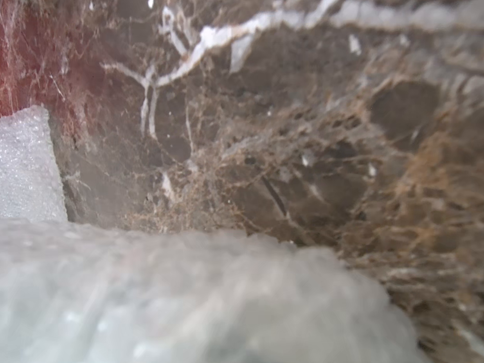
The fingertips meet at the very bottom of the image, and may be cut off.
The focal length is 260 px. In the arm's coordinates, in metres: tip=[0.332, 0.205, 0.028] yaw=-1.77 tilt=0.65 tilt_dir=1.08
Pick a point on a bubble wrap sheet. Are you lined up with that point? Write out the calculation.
Bubble wrap sheet: at (13, 140)
Spot straight below the gripper: (296, 327)
Error right in the image ≈ -0.315 m
Error up in the image ≈ 0.059 m
Image right, in the arm's axes = (cos(yaw), sin(yaw)) = (cos(-1.77), sin(-1.77)) = (-0.198, -0.980)
Image up, in the arm's axes = (-sin(yaw), cos(yaw)) = (0.980, -0.198)
Move = error right × image right + error up × image up = -0.315 × (-0.198, -0.980) + 0.059 × (0.980, -0.198) = (0.120, 0.297) m
Target = tip + move = (0.332, 0.205) + (0.120, 0.297) = (0.452, 0.502) m
Length of the move = √(0.120² + 0.297²) = 0.320 m
Lined up (within 0.02 m)? 0.320 ≥ 0.02, so no
